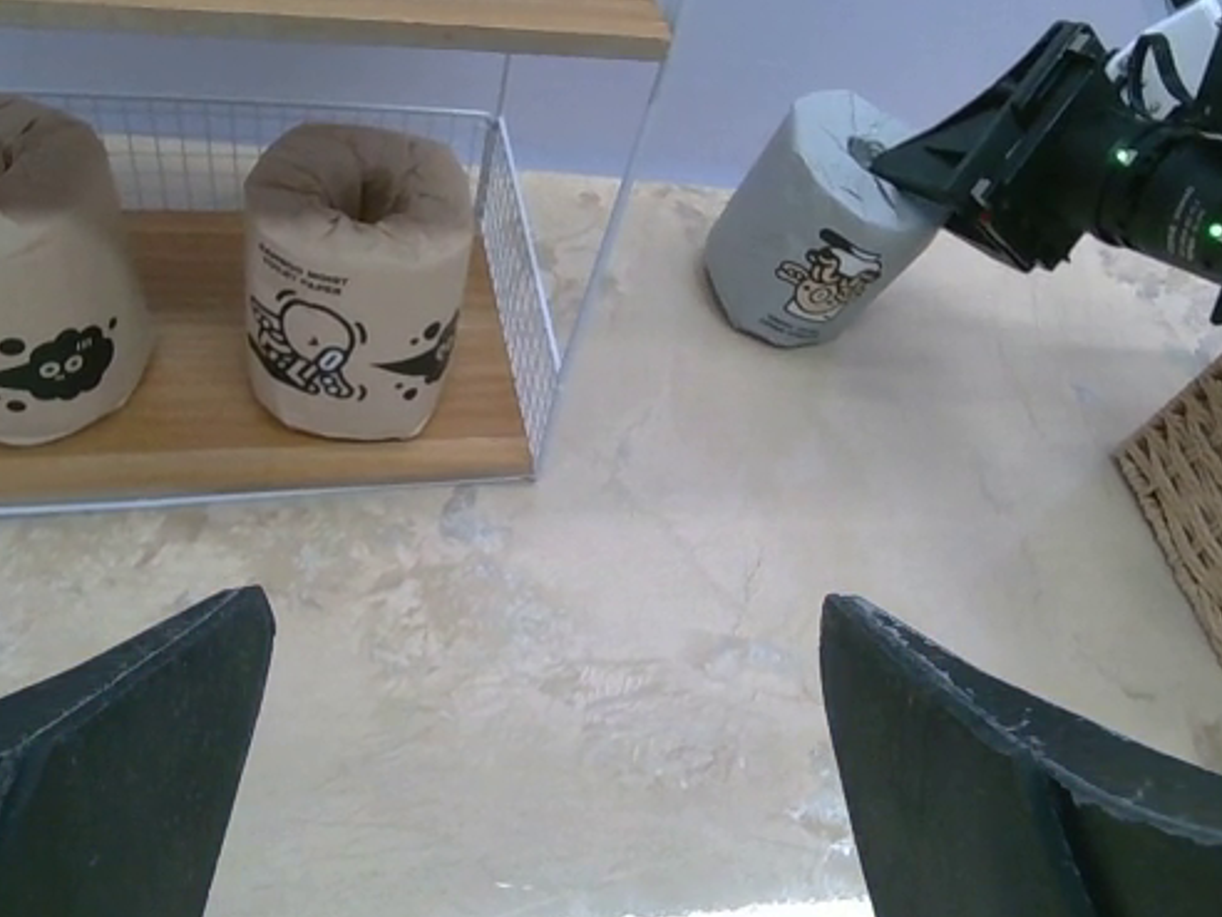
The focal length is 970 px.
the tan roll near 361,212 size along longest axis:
14.2 centimetres
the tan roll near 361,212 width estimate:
9.2 centimetres
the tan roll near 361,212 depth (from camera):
43.6 centimetres
